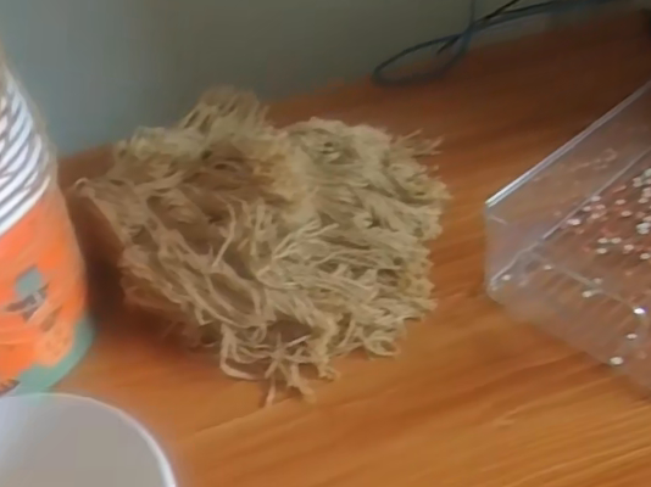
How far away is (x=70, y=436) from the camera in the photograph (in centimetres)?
29.8

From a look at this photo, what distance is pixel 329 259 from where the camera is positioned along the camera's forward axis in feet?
1.53

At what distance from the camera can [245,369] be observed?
0.45 meters

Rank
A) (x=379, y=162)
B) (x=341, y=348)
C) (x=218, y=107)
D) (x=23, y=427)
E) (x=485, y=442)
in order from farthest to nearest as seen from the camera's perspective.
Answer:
(x=218, y=107), (x=379, y=162), (x=341, y=348), (x=485, y=442), (x=23, y=427)

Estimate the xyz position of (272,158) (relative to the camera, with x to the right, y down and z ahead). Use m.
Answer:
(-0.036, -0.057, 0.459)

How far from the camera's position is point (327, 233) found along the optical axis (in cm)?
47.6

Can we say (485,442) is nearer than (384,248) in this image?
Yes

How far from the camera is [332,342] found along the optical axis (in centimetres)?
45.1

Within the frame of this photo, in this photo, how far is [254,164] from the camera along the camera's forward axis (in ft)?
1.50

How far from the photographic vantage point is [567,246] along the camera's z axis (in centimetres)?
49.3

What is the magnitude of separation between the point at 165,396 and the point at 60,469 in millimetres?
141

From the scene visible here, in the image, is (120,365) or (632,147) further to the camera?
(632,147)

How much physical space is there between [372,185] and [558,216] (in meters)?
0.14

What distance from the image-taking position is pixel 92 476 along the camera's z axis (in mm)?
298

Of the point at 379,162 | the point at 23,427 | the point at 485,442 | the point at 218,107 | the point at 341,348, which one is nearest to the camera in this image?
the point at 23,427

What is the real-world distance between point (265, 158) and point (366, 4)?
15.89 inches

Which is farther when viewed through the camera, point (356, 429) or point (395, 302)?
point (395, 302)

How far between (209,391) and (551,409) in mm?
213

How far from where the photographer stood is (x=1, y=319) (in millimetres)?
419

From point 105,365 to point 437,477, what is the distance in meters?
0.24

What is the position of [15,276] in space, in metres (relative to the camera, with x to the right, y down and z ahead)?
(-0.189, 0.020, 0.416)

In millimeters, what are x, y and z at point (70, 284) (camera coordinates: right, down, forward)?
(-173, 28, 462)

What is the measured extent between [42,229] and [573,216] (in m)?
0.38
